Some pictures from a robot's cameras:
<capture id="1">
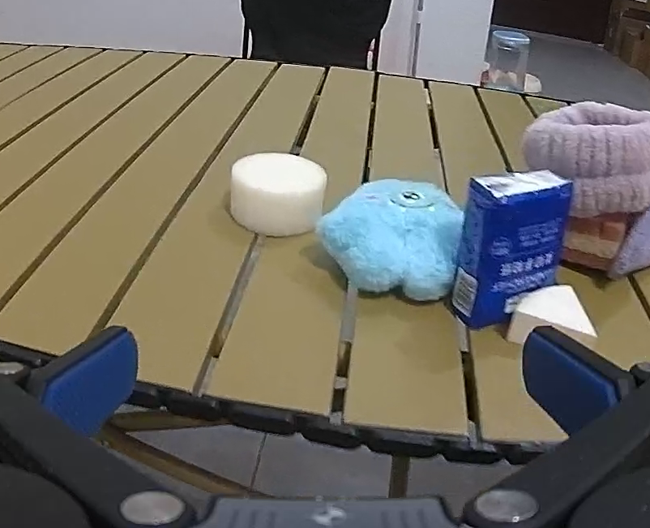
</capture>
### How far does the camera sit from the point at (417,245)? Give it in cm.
Approx. 32.1 cm.

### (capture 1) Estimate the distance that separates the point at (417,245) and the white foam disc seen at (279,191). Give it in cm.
Approx. 9.1 cm.

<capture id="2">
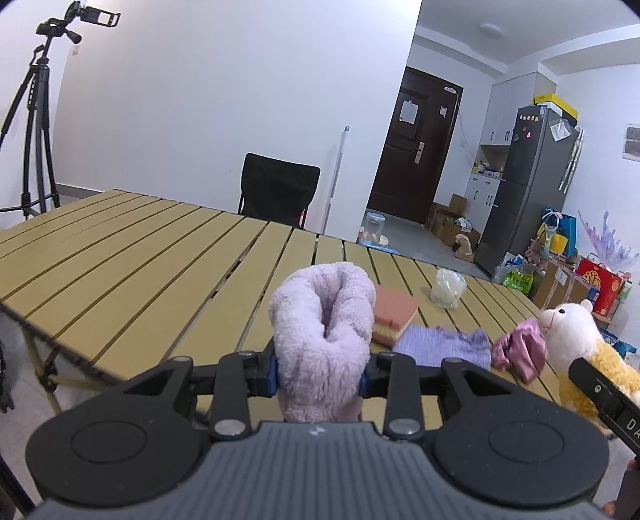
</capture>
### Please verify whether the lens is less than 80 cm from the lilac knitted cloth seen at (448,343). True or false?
True.

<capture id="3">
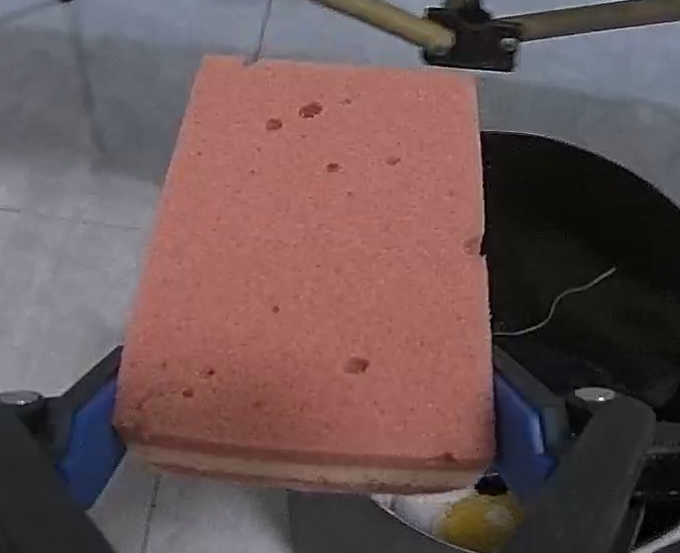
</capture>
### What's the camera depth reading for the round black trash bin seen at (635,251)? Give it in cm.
Approx. 38.3 cm.

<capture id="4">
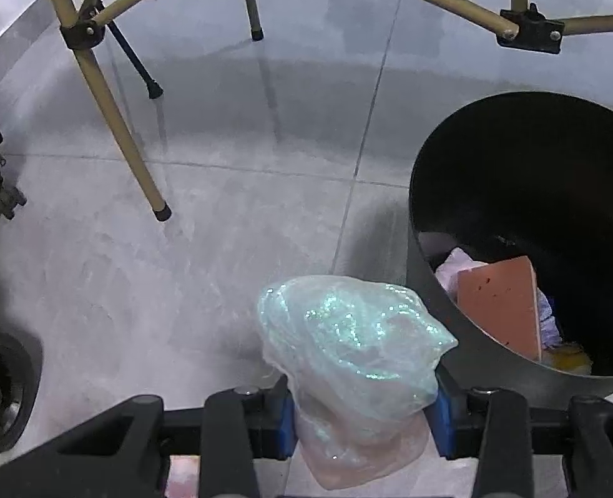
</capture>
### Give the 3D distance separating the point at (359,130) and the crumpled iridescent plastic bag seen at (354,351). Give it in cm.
Approx. 58.4 cm.

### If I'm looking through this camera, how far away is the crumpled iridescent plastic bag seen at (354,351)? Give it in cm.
Approx. 12.3 cm.

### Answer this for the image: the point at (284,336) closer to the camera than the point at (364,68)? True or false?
True.

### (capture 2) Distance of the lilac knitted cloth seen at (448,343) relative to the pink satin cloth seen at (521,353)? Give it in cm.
Approx. 11.3 cm.

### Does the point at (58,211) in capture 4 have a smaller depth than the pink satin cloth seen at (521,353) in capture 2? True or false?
False.

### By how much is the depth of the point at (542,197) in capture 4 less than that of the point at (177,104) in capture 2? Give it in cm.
124.4 cm.

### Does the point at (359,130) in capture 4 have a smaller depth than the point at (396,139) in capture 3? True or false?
False.

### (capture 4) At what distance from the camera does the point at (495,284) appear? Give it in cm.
Approx. 39.0 cm.

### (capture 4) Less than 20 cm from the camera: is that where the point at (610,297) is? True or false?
False.

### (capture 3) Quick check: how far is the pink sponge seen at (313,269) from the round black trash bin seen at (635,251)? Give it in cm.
Approx. 29.3 cm.

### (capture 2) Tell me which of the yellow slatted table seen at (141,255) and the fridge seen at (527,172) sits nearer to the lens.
The yellow slatted table.

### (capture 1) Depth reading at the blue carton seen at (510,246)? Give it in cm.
Approx. 28.3 cm.

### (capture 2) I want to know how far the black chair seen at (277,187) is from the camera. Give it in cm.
Approx. 134.3 cm.

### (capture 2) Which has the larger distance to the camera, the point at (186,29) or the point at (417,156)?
The point at (417,156).

